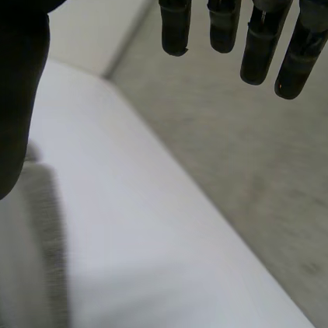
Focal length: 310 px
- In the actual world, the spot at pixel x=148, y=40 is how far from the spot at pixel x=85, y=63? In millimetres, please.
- Roughly 200 mm in a straight line.
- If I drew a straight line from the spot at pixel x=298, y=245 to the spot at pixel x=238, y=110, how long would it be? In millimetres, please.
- About 307 mm, straight-line.
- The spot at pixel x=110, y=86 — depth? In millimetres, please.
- Roughly 932 mm.
